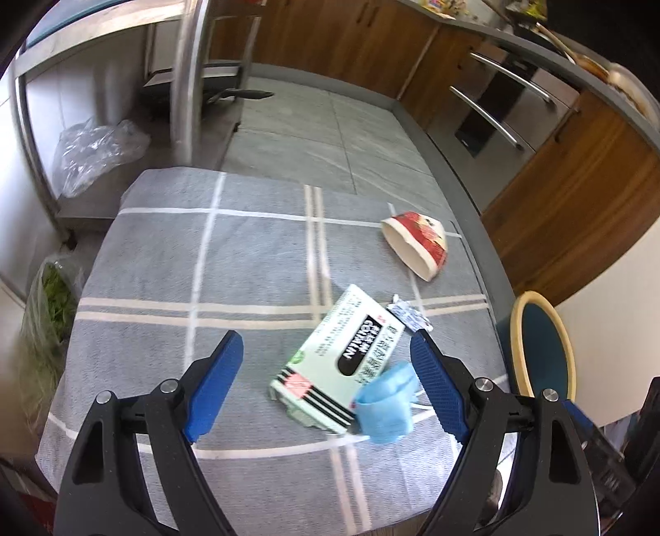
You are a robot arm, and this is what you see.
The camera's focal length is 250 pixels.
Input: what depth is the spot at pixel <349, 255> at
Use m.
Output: 0.294
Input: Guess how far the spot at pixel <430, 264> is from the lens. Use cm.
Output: 28.8
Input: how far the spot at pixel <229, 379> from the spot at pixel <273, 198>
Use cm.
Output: 25.2
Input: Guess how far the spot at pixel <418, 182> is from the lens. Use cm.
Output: 94.2
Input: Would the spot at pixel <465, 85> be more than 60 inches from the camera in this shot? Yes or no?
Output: No
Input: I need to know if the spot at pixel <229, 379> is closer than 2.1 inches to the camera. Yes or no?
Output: No
